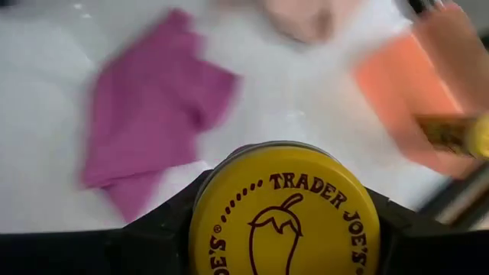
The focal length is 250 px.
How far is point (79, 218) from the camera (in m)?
0.311
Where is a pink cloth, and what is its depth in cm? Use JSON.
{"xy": [162, 95], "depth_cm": 27.4}
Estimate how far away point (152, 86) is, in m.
0.275
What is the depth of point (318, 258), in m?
0.065
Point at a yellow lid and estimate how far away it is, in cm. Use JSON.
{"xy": [286, 218], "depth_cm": 6.4}
